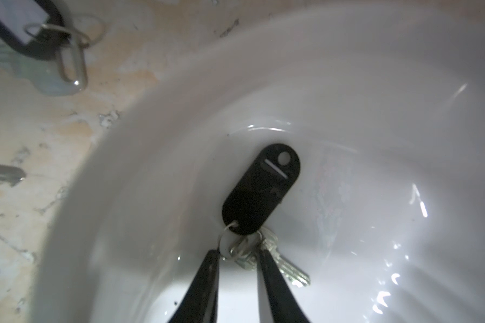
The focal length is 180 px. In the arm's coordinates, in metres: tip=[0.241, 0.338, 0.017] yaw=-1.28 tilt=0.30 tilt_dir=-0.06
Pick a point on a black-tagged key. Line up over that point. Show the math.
Black-tagged key: at (261, 189)
Where the gripper would land: (230, 255)
Error right in the image ~ 0.016 m
Error up in the image ~ 0.036 m
Image right, in the arm's axes = (cos(yaw), sin(yaw)) = (cos(-1.28), sin(-1.28)) = (0.287, -0.958)
Image up, in the arm's axes = (-sin(yaw), cos(yaw)) = (0.958, 0.287)
Move = error right * image right + error up * image up = 0.016 * (0.287, -0.958) + 0.036 * (0.958, 0.287) = (0.039, -0.005) m
Target = tip + move = (0.241, 0.338) + (0.039, -0.005) = (0.280, 0.333) m
Distance to move = sqrt(0.039**2 + (-0.005)**2) = 0.039 m
Lined up before the move (within 0.02 m)? 0.039 >= 0.02, so no
